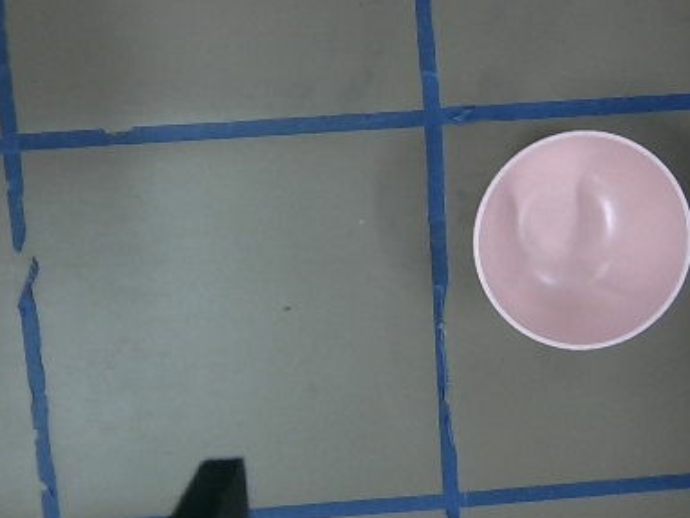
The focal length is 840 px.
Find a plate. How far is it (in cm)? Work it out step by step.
Position in the image: (582, 240)
Edge pixels: (505, 319), (661, 163)
Span in the image = sqrt((661 - 505)^2 + (319 - 163)^2) = 221 px
Actual span: about 12.1 cm
Depth = focal length * actual span / span in the image = 840 * 12.1 / 221 = 46.0 cm
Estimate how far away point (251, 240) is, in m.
0.495
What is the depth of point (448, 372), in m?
0.512
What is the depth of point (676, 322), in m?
0.517
